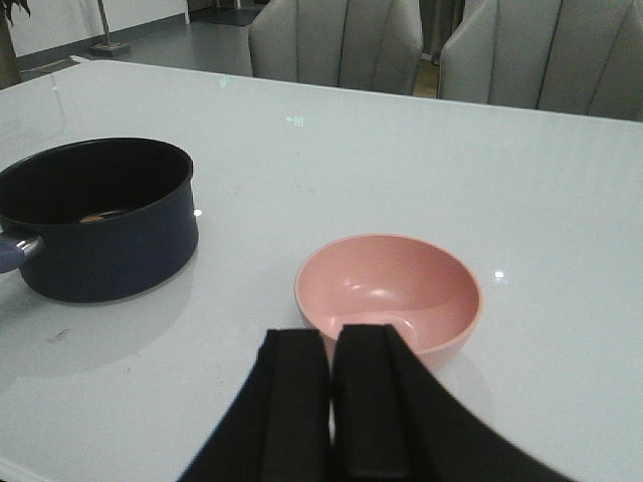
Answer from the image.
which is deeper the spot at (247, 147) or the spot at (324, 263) The spot at (247, 147), it's more distant.
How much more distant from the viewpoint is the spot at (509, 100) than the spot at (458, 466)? 44.0 inches.
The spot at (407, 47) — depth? Estimated at 46.9 inches.
